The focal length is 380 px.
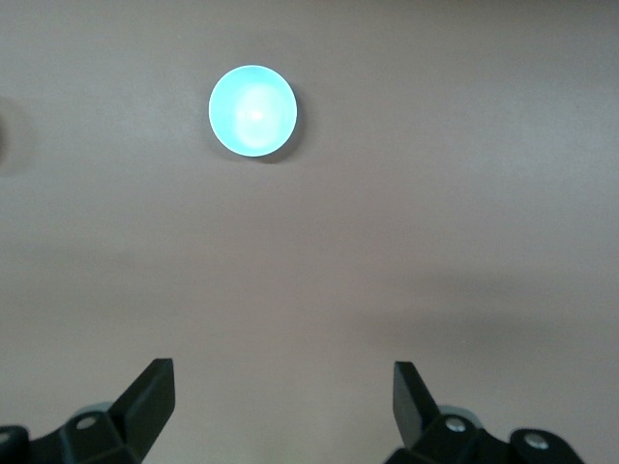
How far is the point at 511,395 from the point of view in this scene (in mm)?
601

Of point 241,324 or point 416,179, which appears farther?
point 241,324

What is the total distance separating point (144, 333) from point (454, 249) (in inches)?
19.91

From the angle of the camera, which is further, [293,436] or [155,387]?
[293,436]

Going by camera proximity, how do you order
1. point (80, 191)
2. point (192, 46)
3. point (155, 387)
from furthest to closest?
point (80, 191), point (192, 46), point (155, 387)

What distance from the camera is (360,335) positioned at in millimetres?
592

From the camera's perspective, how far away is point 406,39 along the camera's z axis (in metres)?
0.526

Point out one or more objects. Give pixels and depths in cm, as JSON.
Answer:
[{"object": "blue bowl", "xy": [254, 112], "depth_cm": 53.8}]

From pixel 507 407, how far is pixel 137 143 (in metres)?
0.715

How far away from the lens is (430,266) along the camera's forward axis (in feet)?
1.879

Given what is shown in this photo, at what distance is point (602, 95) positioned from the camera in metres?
0.529

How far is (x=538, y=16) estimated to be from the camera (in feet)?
1.695

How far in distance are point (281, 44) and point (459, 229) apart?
37.6 cm

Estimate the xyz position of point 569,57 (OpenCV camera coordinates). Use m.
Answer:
(0.363, -0.249, 0.523)

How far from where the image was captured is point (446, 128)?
54.2 cm

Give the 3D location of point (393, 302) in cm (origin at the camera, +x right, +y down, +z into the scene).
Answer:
(12.6, 10.7, 58.3)

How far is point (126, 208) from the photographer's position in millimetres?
571

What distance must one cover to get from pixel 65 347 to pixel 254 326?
1.038 feet
